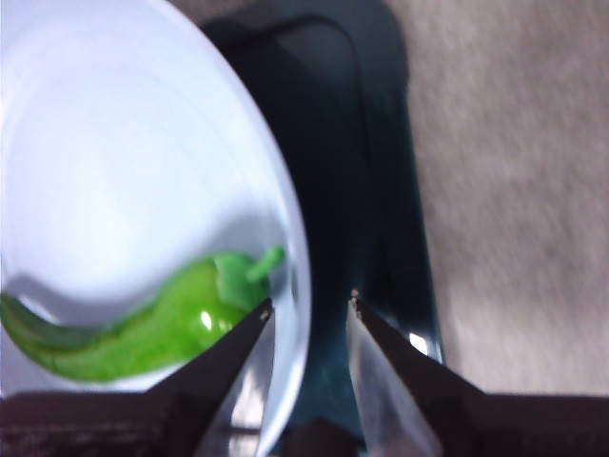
1. Need to know the nearer one: the spot at pixel column 503, row 377 or the light blue plate at column 115, row 143. Reply in plain English.
The spot at pixel column 503, row 377, it seems.
2. What's the depth of the long green pepper at column 144, row 333 in this frame? [meters] Reply in plain English.
The depth is 0.142m.
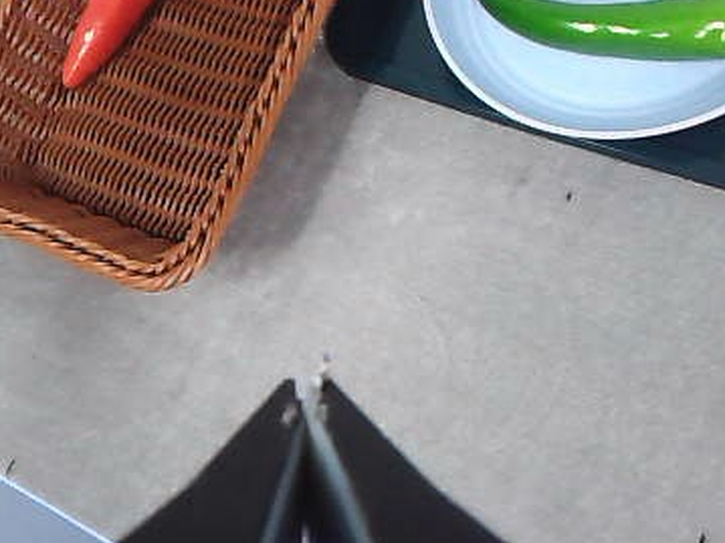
3. Need to know the nearer one: the spot at pixel column 491, row 441 or the wicker basket at column 11, row 178. Reply in plain English.
The spot at pixel column 491, row 441, it seems.
4. What's the depth of the pepper at column 618, row 21 in this frame? [meters] Reply in plain English.
The depth is 0.438m.
